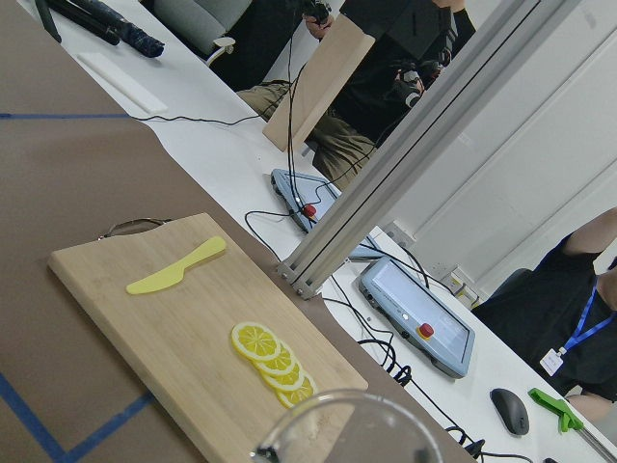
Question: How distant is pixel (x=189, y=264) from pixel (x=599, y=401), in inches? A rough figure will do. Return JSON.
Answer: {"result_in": 62}

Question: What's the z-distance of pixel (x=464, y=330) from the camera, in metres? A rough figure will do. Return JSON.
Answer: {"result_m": 1.09}

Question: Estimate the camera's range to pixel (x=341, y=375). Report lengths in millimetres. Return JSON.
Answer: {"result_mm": 560}

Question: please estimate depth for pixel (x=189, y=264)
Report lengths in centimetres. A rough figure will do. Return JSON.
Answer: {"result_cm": 54}

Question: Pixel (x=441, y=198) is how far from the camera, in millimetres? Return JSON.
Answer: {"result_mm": 2437}

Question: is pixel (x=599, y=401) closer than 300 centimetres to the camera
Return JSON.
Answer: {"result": true}

